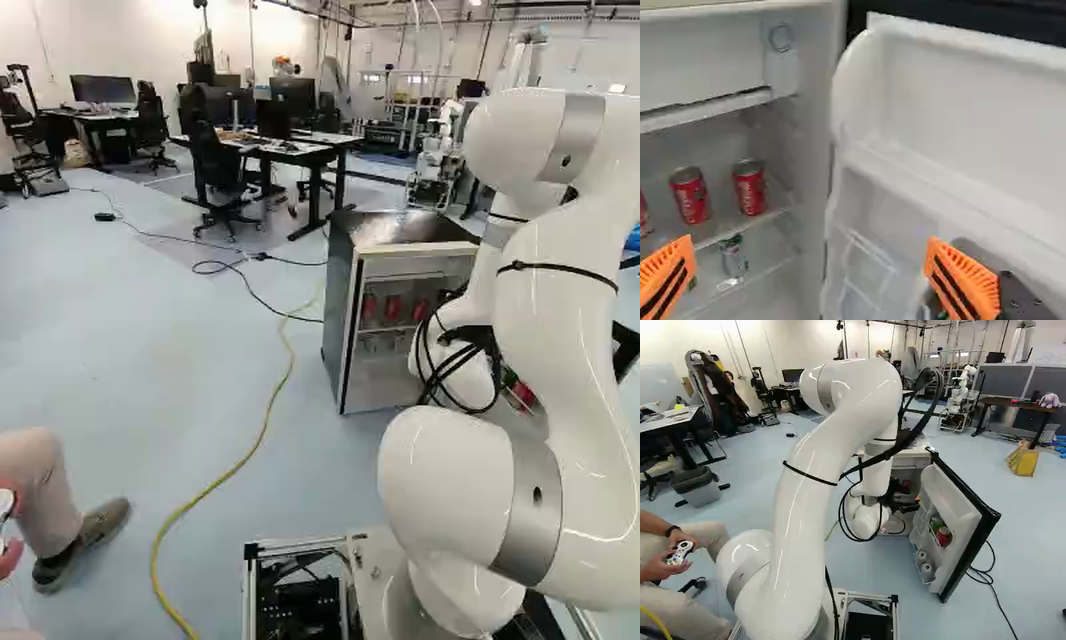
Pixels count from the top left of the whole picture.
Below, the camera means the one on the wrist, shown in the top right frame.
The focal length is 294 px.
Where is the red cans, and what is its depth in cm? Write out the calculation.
Position in the image: (688, 198)
Endpoints: (682, 168), (700, 223)
Size in pixels = sqrt((700 - 682)**2 + (223 - 168)**2) = 58 px
Actual size ~ 11.1 cm
Distance = focal length * actual size / size in pixels = 294 * 11.1 / 58 = 56.3 cm
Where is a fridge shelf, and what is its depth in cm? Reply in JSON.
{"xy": [720, 213], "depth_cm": 61.7}
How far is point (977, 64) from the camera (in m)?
0.255
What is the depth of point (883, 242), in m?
0.383
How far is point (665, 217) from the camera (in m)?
0.614
